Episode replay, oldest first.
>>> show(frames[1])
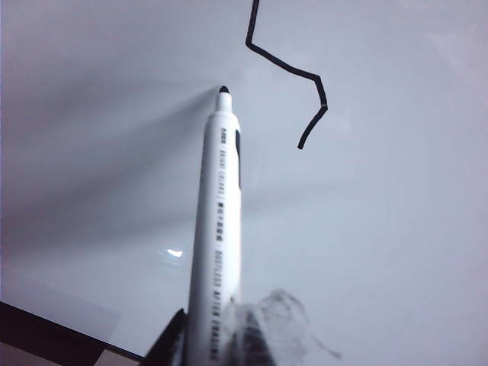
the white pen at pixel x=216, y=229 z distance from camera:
10.6 cm.
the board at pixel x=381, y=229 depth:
20.5 cm.
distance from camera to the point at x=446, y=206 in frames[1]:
18.3 cm.
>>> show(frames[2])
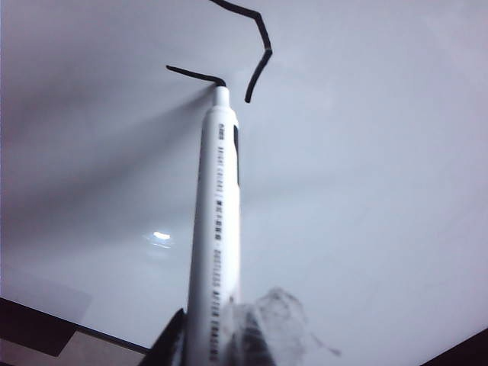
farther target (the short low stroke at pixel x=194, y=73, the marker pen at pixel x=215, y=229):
The short low stroke.
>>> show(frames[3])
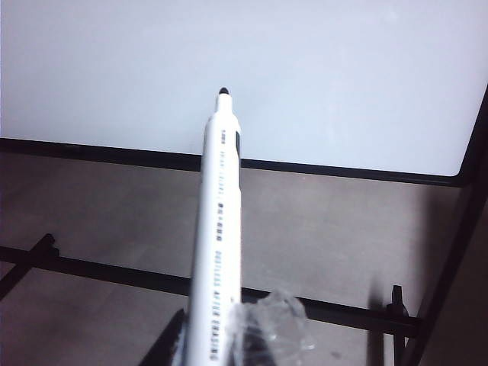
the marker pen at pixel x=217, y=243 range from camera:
10.4 cm.
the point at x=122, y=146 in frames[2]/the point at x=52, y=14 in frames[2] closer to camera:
The point at x=52, y=14 in frames[2].
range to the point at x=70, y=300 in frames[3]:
121.3 cm.
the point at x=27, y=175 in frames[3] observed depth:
188.5 cm.
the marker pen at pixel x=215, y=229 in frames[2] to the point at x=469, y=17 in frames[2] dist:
11.7 cm.
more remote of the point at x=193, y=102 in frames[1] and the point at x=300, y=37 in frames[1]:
The point at x=193, y=102 in frames[1].
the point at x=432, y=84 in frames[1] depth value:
14.5 cm.
